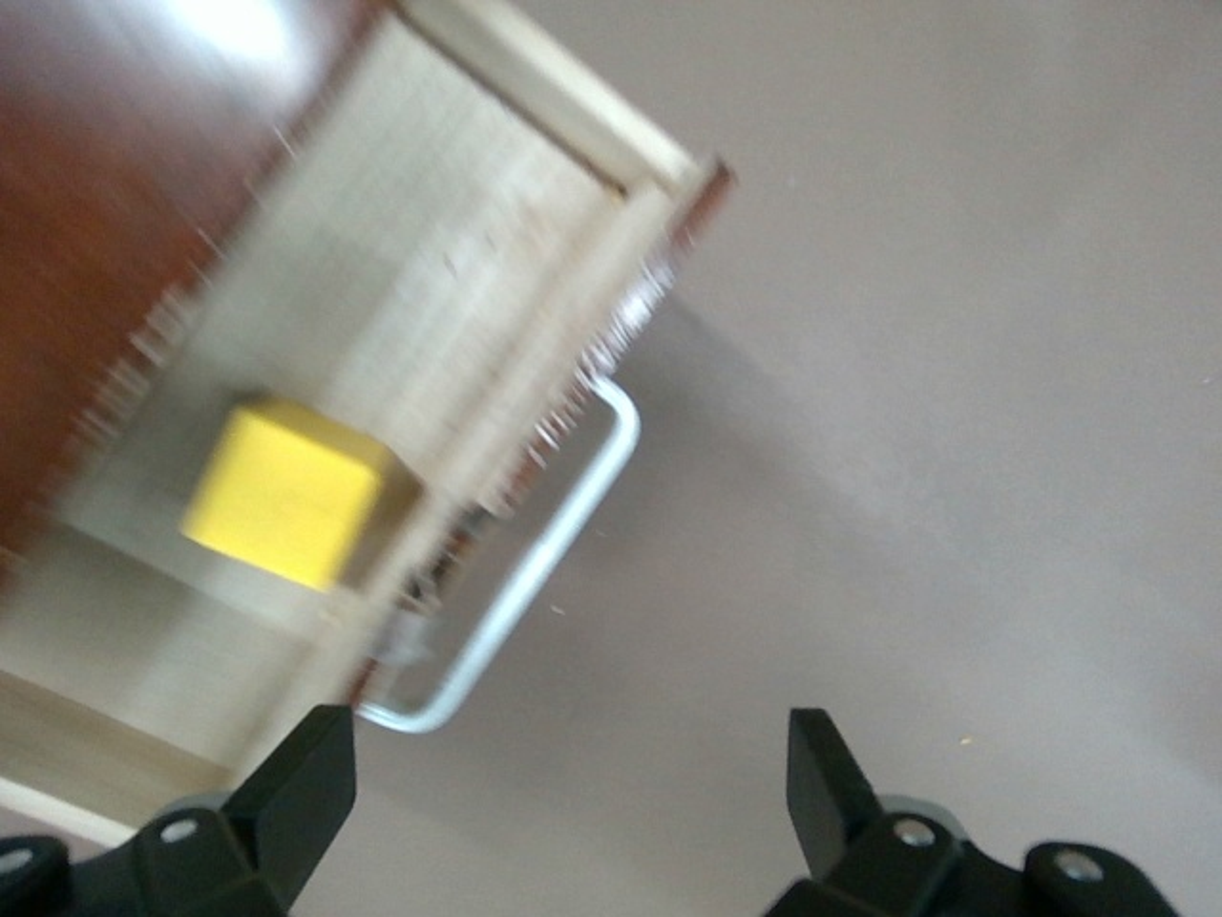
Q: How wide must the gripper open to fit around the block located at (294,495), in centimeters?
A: The block located at (294,495): about 5.5 centimeters.
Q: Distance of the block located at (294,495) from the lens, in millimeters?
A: 255 millimeters from the camera.
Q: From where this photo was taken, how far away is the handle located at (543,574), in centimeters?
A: It's about 45.0 centimeters away.
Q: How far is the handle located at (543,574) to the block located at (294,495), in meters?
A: It's about 0.213 meters.
